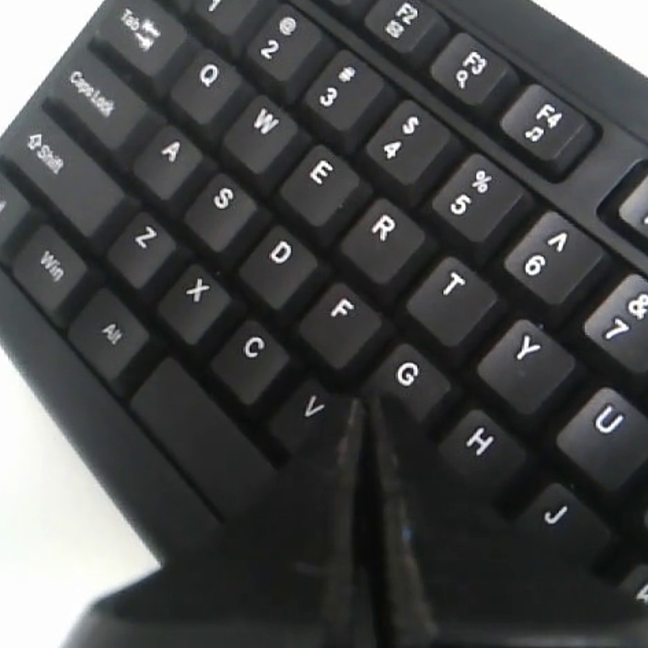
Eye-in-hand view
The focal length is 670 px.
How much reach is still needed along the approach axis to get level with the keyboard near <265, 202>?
0.050m ahead.
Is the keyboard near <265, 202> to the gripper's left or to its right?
Left, as far as I can tell.
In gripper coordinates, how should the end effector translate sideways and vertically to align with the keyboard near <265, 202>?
Move the gripper 0.022m to the left and 0.039m up.
